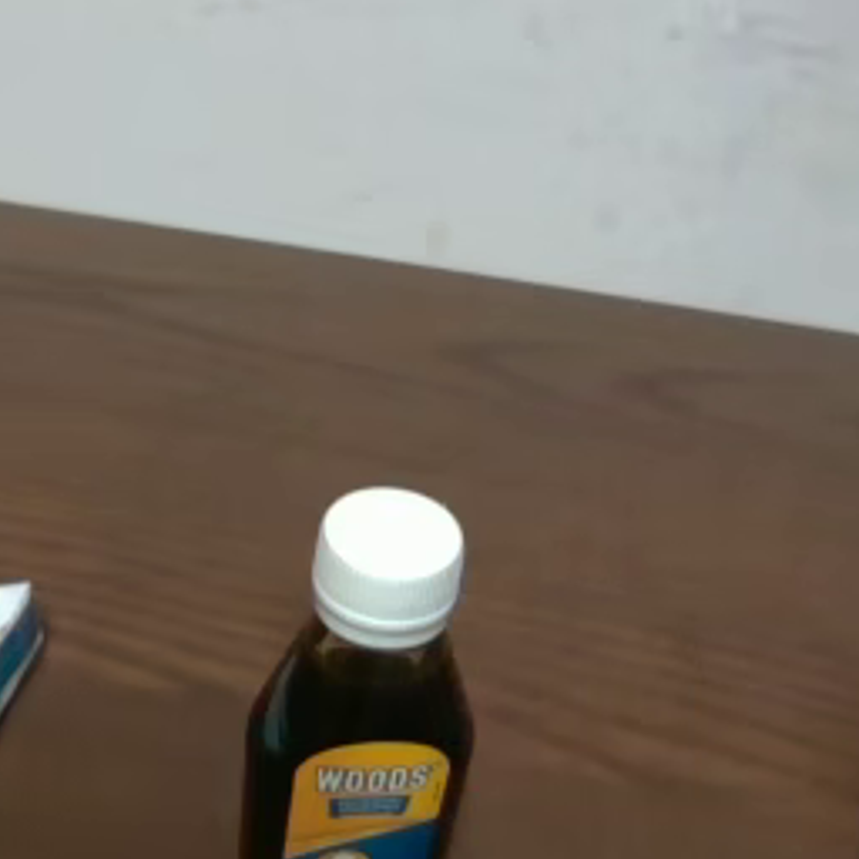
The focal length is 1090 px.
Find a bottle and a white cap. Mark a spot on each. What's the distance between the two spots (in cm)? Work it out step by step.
Bottle: at (360, 733), depth ≈ 23.2 cm
White cap: at (390, 531), depth ≈ 22.1 cm
Gap in the image plane ≈ 4.4 cm
Depth gap = 23.2 − 22.1 = 1.1 cm
Distance = √(gap in the image plane² + depth gap²) = √(4.4² + 1.1²) = 4.5 cm
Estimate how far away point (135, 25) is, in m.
0.573
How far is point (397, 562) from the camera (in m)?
0.215
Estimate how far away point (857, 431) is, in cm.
50.0
